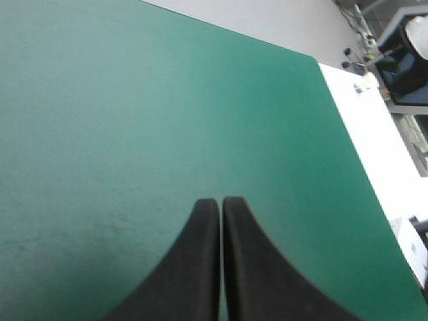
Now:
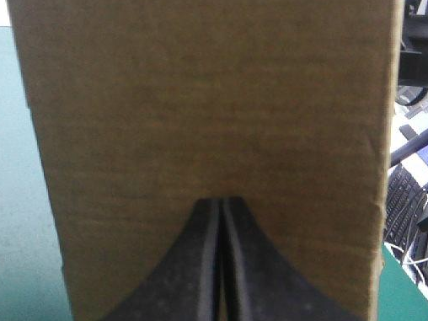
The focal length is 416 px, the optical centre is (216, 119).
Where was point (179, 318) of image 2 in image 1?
on the gripper
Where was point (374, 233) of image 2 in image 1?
out of view
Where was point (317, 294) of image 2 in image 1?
on the gripper
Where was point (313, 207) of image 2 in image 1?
out of view
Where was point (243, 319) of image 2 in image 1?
on the gripper
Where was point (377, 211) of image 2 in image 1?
out of view
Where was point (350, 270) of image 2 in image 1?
out of view
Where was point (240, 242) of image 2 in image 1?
on the gripper
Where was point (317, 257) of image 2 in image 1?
out of view
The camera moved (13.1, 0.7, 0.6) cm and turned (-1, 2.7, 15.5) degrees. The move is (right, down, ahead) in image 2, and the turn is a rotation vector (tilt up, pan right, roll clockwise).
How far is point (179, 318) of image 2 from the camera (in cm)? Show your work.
Match in image 1: it moves with the camera, so can't triangulate
Depth by eye ≈ 6.4 cm
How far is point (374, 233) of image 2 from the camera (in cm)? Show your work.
Match in image 1: out of view, so can't triangulate
Depth by eye ≈ 11.5 cm
